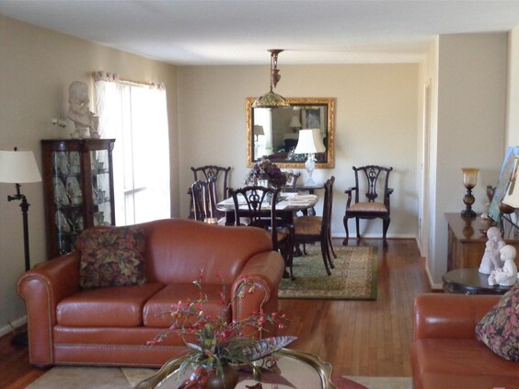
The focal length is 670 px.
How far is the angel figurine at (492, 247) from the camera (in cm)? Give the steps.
Endpoints: (498, 227), (487, 275)
Real size ≈ 29.7 cm
Apparent size = sqrt((498 - 487)^2 + (275 - 227)^2) = 49 px
Depth = focal length * real size / apparent size = 670 * 29.7 / 49 = 406.1 cm
